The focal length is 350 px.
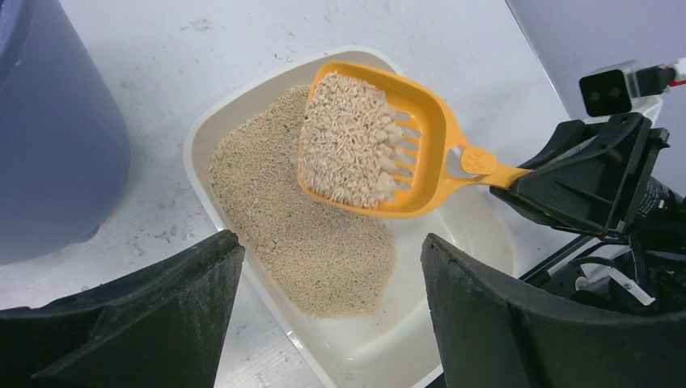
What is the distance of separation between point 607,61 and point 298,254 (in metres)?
0.583

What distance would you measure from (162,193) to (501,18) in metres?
0.609

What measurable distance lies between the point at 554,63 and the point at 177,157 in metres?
0.657

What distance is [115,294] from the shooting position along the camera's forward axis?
0.080 m

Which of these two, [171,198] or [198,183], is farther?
[171,198]

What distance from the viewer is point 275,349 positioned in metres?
0.395

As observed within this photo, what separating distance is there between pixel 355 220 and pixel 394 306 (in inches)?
4.70

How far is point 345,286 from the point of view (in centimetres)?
42.1

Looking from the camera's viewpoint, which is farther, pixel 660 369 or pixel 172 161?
pixel 172 161

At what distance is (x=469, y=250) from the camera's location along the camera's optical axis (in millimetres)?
476

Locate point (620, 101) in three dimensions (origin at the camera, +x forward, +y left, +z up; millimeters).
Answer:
(312, -252, 88)

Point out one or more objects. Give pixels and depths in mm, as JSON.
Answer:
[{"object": "tall blue bucket", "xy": [49, 145], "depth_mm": 197}, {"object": "yellow slotted scoop", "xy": [432, 121], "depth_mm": 266}]

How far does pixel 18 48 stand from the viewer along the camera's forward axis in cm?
14.3

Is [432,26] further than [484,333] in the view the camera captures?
Yes

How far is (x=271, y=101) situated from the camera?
16.37 inches

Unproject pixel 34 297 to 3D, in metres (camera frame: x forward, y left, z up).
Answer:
(0.341, 0.302, -0.097)

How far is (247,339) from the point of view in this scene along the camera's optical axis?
15.28 inches

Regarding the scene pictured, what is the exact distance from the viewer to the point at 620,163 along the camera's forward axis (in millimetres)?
273
